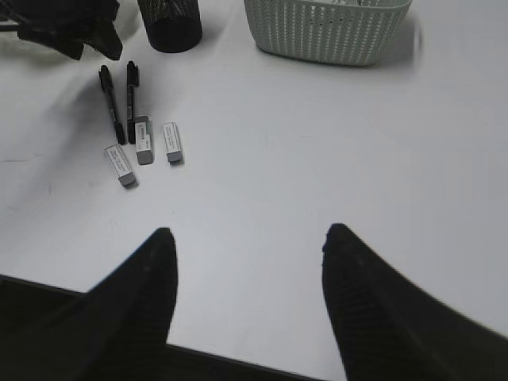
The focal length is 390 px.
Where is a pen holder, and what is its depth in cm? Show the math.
Pixel: (171, 21)
Edge pixels: (145, 26), (201, 26)
Span in pixels = 201 - 145 = 56 px
Physical span ~ 7.2 cm
Depth = focal length * physical span / span in pixels = 390 * 7.2 / 56 = 50.1 cm
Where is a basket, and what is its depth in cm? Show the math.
Pixel: (320, 31)
Edge pixels: (252, 32), (393, 32)
Span in pixels = 393 - 252 = 141 px
Physical span ~ 17.1 cm
Depth = focal length * physical span / span in pixels = 390 * 17.1 / 141 = 47.3 cm
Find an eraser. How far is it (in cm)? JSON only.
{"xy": [115, 154], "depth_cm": 41.7}
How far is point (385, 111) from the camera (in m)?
0.46
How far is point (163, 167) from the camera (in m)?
0.42
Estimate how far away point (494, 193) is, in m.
0.39
